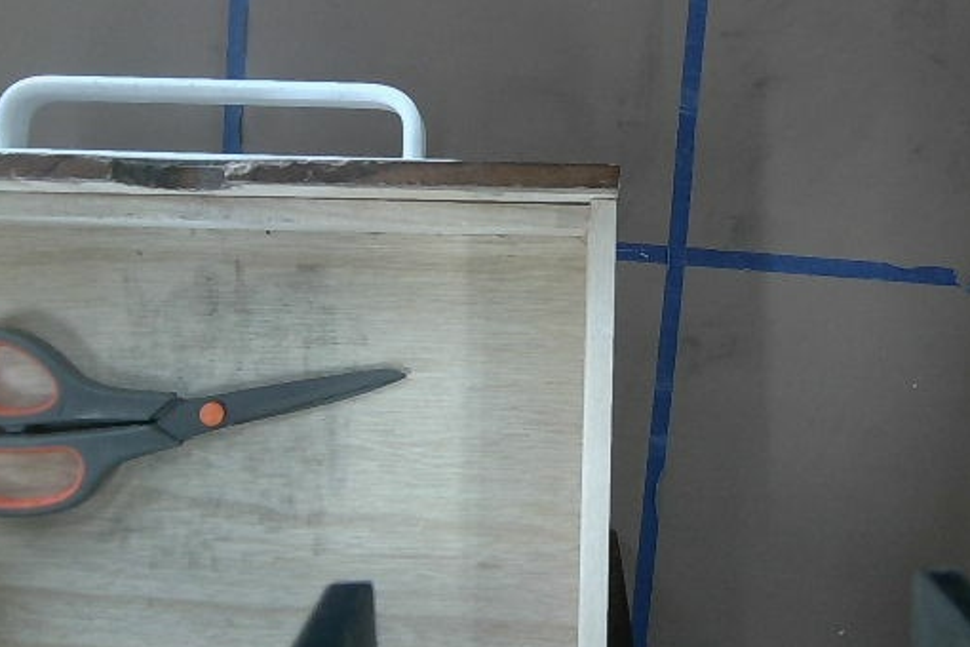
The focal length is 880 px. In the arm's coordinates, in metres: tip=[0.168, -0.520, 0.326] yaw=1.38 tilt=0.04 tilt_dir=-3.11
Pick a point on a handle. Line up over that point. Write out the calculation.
Handle: at (29, 94)
Spot straight below the gripper: (611, 405)
Offset right in the image ≈ -0.222 m
Offset up in the image ≈ 0.122 m
Image right, in the arm's axes = (cos(yaw), sin(yaw)) = (cos(1.38), sin(1.38)) = (0.190, 0.982)
Image up, in the arm's axes = (-sin(yaw), cos(yaw)) = (-0.982, 0.190)
Move = offset right · image right + offset up · image up = -0.222 · (0.190, 0.982) + 0.122 · (-0.982, 0.190) = (-0.162, -0.195) m
Target = tip + move = (0.168, -0.520) + (-0.162, -0.195) = (0.006, -0.715) m
Distance to move = √((-0.162)² + (-0.195)²) = 0.254 m
Lined up already (within 0.02 m)? 0.254 ≥ 0.02, so no
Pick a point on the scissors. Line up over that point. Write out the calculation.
Scissors: at (67, 427)
Spot straight below the gripper: (611, 405)
Offset right in the image ≈ -0.223 m
Offset up in the image ≈ -0.011 m
Image right, in the arm's axes = (cos(yaw), sin(yaw)) = (cos(1.38), sin(1.38)) = (0.190, 0.982)
Image up, in the arm's axes = (-sin(yaw), cos(yaw)) = (-0.982, 0.190)
Move = offset right · image right + offset up · image up = -0.223 · (0.190, 0.982) + (-0.011) · (-0.982, 0.190) = (-0.032, -0.221) m
Target = tip + move = (0.168, -0.520) + (-0.032, -0.221) = (0.136, -0.741) m
Distance to move = √((-0.032)² + (-0.221)²) = 0.223 m
Lined up already (within 0.02 m)? 0.223 ≥ 0.02, so no
